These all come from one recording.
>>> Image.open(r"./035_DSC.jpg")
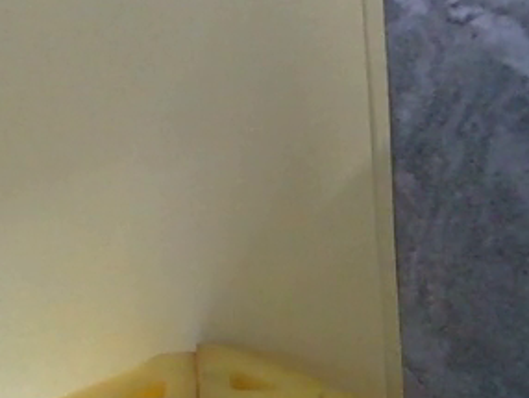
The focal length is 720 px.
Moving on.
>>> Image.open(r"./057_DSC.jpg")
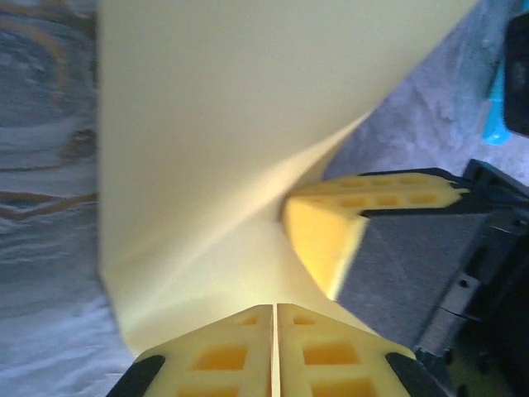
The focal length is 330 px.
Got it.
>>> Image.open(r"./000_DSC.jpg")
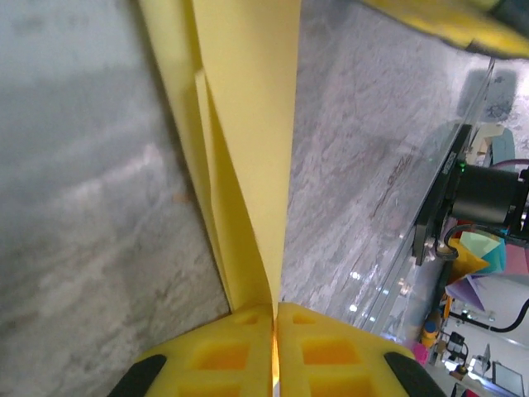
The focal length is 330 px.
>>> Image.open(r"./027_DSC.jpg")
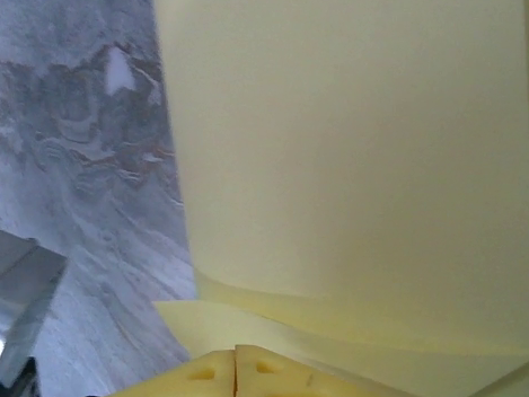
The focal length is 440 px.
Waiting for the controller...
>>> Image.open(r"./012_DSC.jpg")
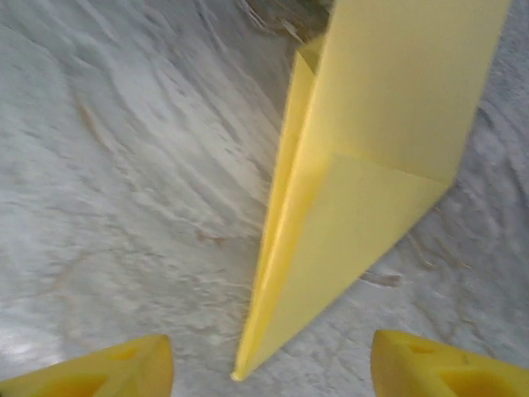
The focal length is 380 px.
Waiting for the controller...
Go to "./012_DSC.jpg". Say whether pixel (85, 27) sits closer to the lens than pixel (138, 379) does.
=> No.
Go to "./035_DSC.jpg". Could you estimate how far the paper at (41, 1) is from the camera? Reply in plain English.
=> Depth: 0.086 m.
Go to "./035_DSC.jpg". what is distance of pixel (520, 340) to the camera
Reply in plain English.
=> Roughly 0.075 m from the viewpoint.
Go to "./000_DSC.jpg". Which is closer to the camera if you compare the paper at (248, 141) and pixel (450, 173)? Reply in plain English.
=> The paper at (248, 141).
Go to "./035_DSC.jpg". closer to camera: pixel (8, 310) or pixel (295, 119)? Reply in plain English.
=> It looks like pixel (295, 119) is nearer.
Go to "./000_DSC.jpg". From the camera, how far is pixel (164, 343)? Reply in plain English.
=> Roughly 0.068 m from the viewpoint.
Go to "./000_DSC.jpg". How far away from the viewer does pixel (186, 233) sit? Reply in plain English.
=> I'd say 0.066 m.
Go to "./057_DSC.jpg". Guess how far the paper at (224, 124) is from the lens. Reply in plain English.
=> 0.105 m.
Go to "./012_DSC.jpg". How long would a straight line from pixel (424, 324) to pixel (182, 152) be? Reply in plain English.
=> Around 0.139 m.
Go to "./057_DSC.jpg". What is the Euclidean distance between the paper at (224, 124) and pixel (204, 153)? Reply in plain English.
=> Looks like 0.011 m.
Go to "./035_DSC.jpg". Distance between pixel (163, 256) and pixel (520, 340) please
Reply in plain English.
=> Close to 0.042 m.
